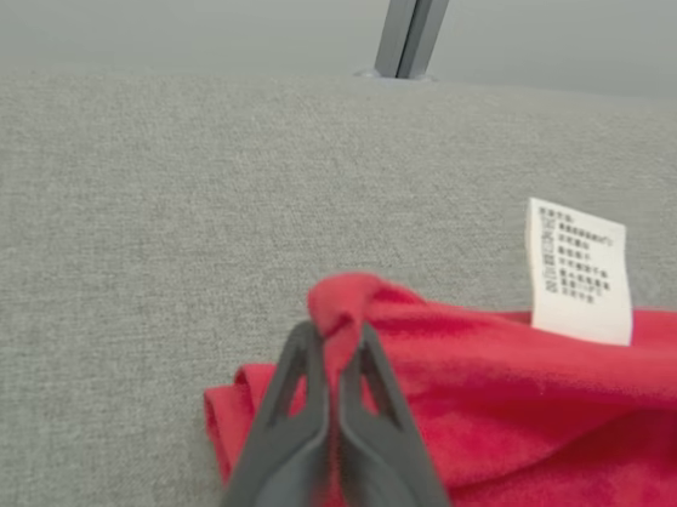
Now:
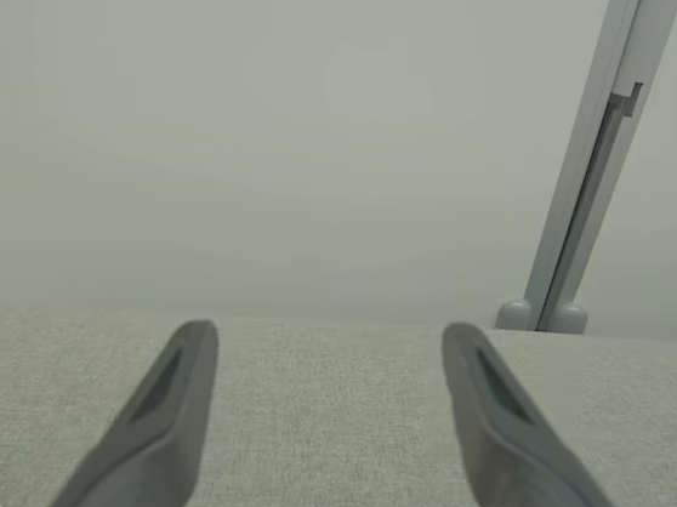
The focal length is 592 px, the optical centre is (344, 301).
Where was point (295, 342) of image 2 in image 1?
[75, 77]
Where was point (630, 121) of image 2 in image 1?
out of view
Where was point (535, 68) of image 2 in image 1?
out of view
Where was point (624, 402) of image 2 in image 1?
[483, 132]
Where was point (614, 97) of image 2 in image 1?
out of view
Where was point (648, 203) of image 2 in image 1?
out of view
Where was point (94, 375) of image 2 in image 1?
out of view
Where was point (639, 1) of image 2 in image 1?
out of view
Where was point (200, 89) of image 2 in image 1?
out of view
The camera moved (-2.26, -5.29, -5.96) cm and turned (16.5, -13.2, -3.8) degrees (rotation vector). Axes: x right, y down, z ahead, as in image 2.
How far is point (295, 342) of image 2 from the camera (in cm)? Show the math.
Same point in image 1: (75, 77)
Lens distortion: small
Corrected for the turn = (75, 77) rotated by (-16.5, 13.2, 3.8) degrees = (246, 256)
Parallax in y = 256 - 342 = -86 px
Pixels from centre = 256 - 301 = -45 px
Depth = (focal length * move down - pixels from centre * move ahead) / parallax = (592 * (-5.29) - (-45) * (-5.96)) / (-86) = (-3131.68 - 268.2) / (-86) = -3399.88 / (-86) = 39.5 cm
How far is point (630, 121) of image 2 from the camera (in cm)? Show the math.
Same point in image 1: out of view, so can't triangulate
Depth: about 61.6 cm
